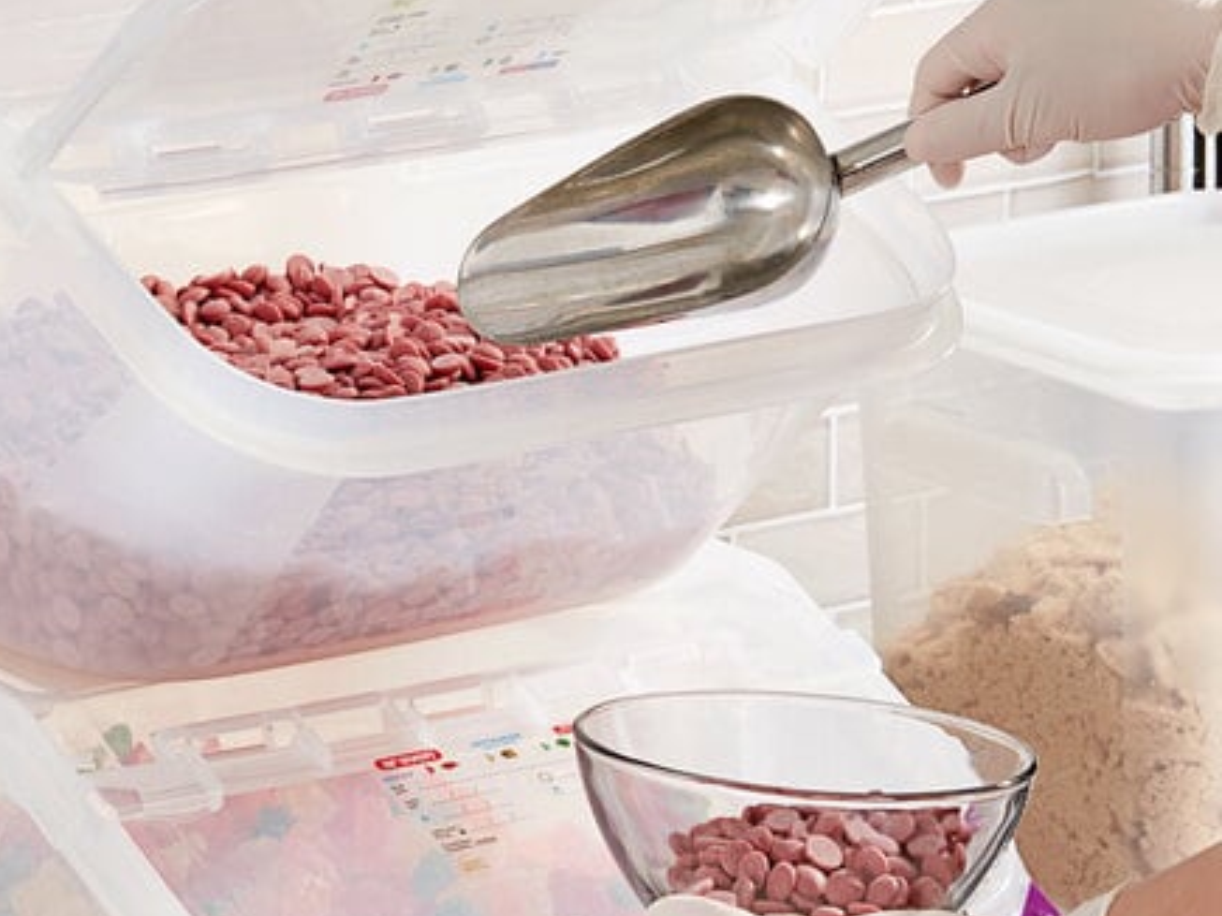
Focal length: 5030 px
**Distance between the top plastic bin at [231, 150] and the clear glass bowl at [799, 799] please
[A] 0.51 meters [B] 0.28 meters**
[B]

**Estimate depth: the clear glass bowl at [799, 799].
[A] 0.38 meters [B] 1.58 meters [C] 0.77 meters [D] 3.24 meters**
[B]

**What's the distance to the top plastic bin at [231, 150] from the camera position?
[A] 0.80 meters [B] 1.63 meters [C] 1.14 meters**
[B]

**What distance separates the point at [714, 125] from the camera?
[A] 1.13 meters [B] 1.61 meters**
[B]

**Tell me how far into the scene the point at [428, 476] sits, measured from the camera.
[A] 1.60 meters [B] 0.81 meters [C] 0.41 meters [D] 3.17 meters**
[A]

**Estimate how far the point at [94, 667] lies from the point at [428, 476] in the physical scene.
[A] 0.21 meters [B] 0.13 meters**
[B]

**What's the range from the camera to the point at [571, 507]?
[A] 3.48 meters [B] 7.33 meters [C] 1.65 meters**
[C]

